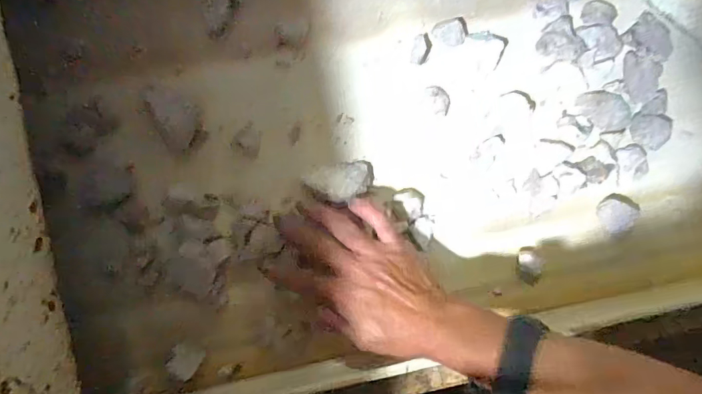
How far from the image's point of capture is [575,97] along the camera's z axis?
17.72 inches

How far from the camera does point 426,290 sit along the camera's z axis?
0.378m

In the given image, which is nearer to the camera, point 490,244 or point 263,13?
point 263,13

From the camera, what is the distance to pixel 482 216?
0.452 m

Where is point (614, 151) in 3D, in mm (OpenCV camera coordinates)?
(251, -43, 454)

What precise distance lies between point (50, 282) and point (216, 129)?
181mm

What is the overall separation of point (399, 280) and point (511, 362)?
0.099 m

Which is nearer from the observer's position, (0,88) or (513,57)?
(0,88)

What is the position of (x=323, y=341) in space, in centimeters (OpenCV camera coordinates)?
(-2.6, 13.4, 44.0)

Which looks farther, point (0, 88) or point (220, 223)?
point (220, 223)

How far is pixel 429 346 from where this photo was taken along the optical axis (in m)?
0.364

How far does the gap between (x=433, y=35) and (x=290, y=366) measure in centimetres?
32.9

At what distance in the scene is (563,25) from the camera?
43.5 cm

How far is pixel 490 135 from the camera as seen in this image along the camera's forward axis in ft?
1.435

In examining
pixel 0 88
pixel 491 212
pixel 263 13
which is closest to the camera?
pixel 0 88

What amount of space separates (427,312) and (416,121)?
171 millimetres

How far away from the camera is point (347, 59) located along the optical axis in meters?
0.423

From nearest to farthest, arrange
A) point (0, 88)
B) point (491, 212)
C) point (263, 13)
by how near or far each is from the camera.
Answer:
point (0, 88) < point (263, 13) < point (491, 212)

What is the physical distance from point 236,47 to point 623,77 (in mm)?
362

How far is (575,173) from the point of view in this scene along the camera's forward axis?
17.21 inches

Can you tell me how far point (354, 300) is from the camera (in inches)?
14.94

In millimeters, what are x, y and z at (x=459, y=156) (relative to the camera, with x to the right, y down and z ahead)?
(101, -38, 437)

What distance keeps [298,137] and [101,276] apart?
20.8cm
